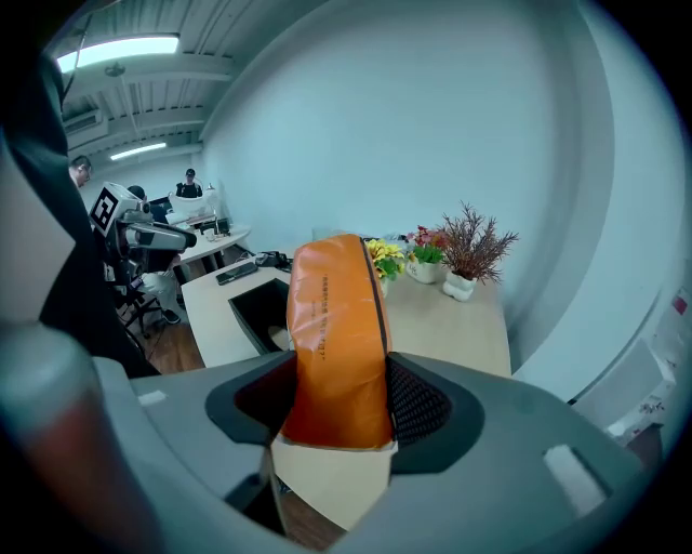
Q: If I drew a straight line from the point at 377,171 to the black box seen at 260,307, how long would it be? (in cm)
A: approx. 93cm
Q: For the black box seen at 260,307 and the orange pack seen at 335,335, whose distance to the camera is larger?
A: the black box
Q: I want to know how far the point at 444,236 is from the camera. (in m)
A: approx. 0.47m
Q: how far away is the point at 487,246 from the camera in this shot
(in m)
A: approx. 0.35m
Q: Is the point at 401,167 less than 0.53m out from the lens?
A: no
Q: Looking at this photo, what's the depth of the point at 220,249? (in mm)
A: approx. 902mm
